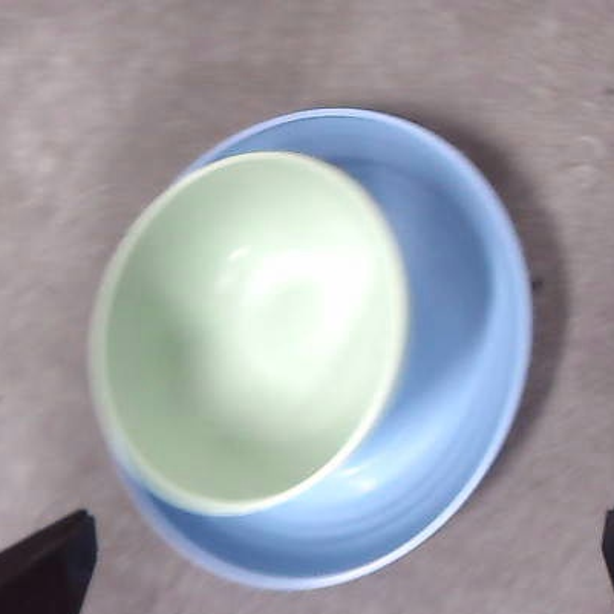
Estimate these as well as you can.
Q1. Would the fingertips overshoot the green bowl located at 247,340 if the gripper advanced 0.15 m? Yes or no?
A1. No

Q2. camera frame: the location of the green bowl located at 247,340 relative to the blue plate located at 431,450, as left/right, up/down, forward/back distances?
A2. 0.081 m left, 0.047 m up, 0.039 m forward

